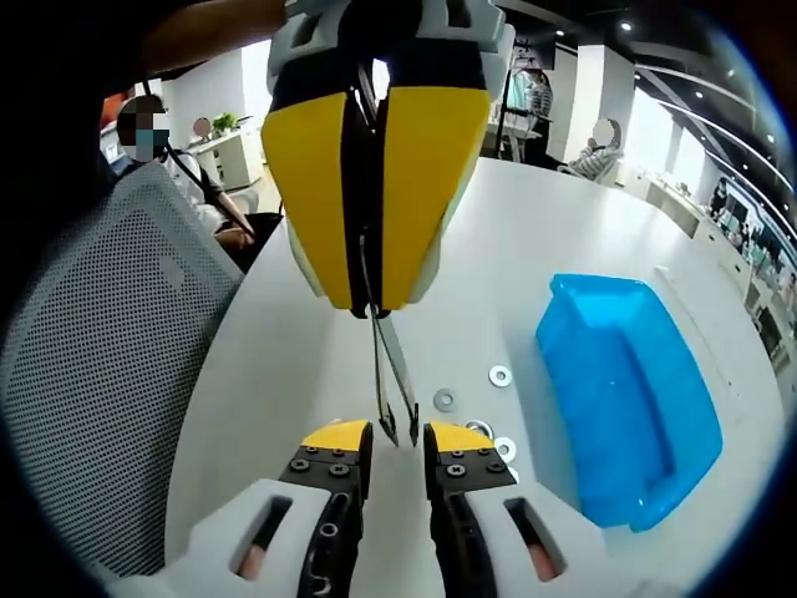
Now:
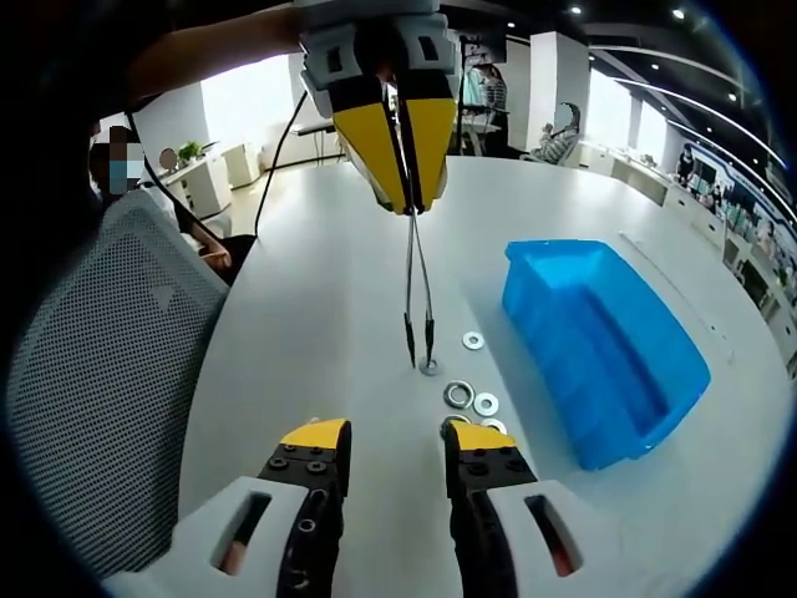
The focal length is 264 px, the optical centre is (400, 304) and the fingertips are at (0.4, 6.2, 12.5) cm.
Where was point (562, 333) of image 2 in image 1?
[591, 379]
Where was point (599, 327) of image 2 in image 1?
[629, 377]
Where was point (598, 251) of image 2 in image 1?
[639, 292]
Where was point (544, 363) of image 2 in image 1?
[569, 411]
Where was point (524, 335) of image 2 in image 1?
[554, 378]
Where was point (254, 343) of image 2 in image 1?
[262, 344]
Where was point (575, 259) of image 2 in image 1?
[616, 299]
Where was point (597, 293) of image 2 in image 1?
[632, 338]
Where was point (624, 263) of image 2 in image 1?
[662, 308]
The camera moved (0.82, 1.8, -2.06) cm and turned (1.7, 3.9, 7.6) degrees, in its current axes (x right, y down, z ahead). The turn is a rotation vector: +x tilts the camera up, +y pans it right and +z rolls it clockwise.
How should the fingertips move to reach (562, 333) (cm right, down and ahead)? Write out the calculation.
Match in image 1: (591, 379)
Lens distortion: too large to triangulate
Depth ≈ 13.2 cm
Right of the camera ≈ 9.4 cm
Down from the camera ≈ 1.7 cm
From the fingertips = (right, down, depth) − fingertips = (9.4, 1.7, 13.2) − (0.4, 6.2, 12.5) = (9.0, -4.5, 0.7) cm
Between the fingers? no
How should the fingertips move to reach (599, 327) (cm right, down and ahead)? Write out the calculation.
Match in image 1: (629, 377)
Lens distortion: too large to triangulate
Depth ≈ 18.2 cm
Right of the camera ≈ 17.5 cm
Down from the camera ≈ 1.9 cm
From the fingertips = (right, down, depth) − fingertips = (17.5, 1.9, 18.2) − (0.4, 6.2, 12.5) = (17.1, -4.3, 5.7) cm
Between the fingers? no
